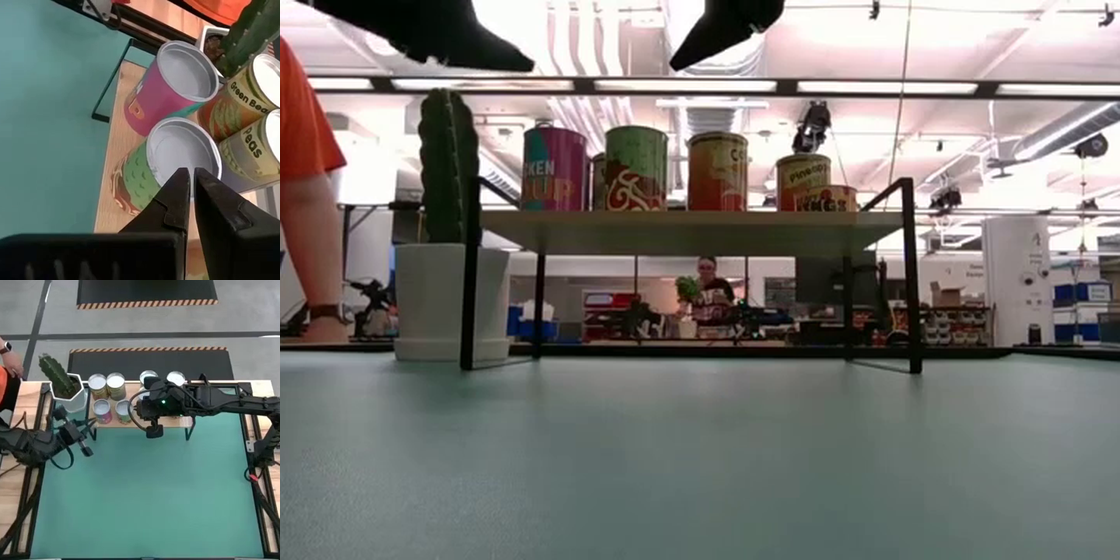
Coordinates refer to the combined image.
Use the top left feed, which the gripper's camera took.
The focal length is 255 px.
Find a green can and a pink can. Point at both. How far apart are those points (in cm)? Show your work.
Green can: pixel (157, 168), depth ≈ 17.3 cm
Pink can: pixel (161, 88), depth ≈ 21.4 cm
Difference in the image plane ≈ 6.2 cm
Depth difference = 21.4 - 17.3 = 4.1 cm
Total distance = sqrt(difference in the image plane^2 + depth difference^2) = sqrt(6.2^2 + 4.1^2) = 7.4 cm
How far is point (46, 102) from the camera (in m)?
0.385
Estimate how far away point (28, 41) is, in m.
0.410
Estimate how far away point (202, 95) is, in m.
0.230
